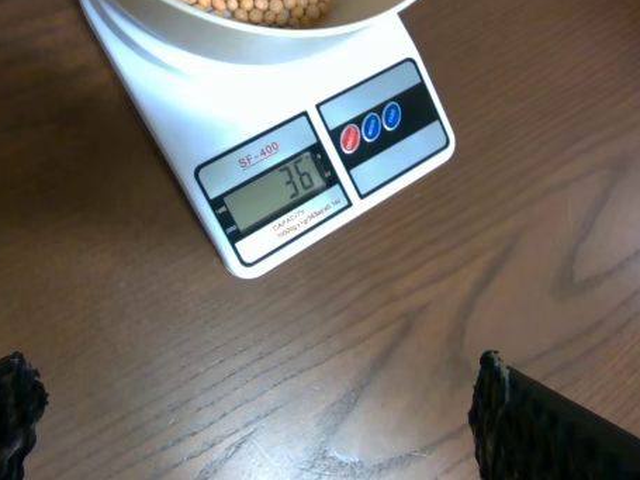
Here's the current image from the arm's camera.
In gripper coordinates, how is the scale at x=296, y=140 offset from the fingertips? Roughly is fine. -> Right: 2 centimeters / up: 1 centimeter / forward: 16 centimeters.
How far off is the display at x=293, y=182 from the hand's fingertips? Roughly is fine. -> ~15 centimeters.
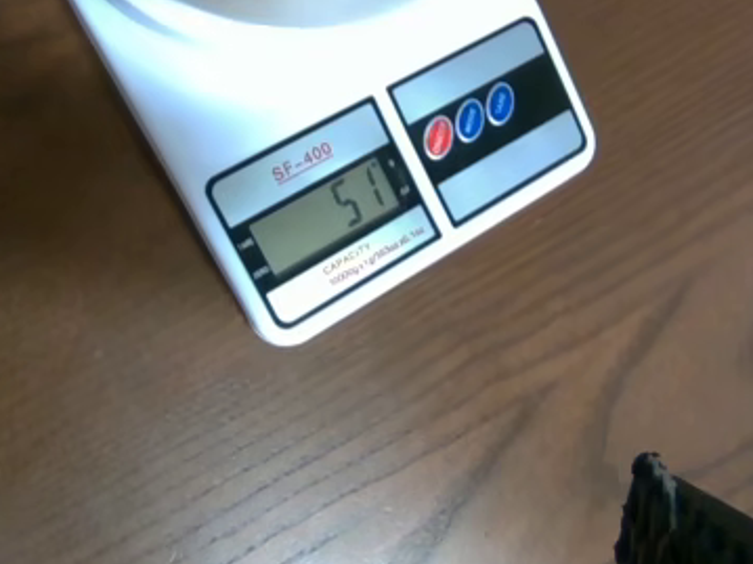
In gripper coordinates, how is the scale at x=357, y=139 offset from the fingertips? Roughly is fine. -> Right: 2 centimeters / up: 1 centimeter / forward: 16 centimeters.
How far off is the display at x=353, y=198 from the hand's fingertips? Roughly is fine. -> ~15 centimeters.
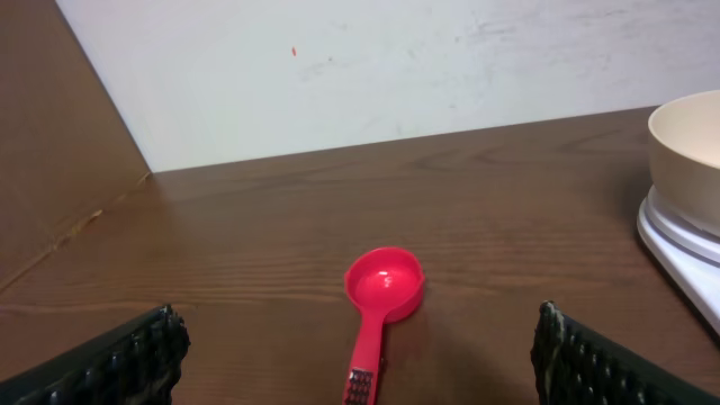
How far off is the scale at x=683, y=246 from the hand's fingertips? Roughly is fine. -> ~30 centimeters.
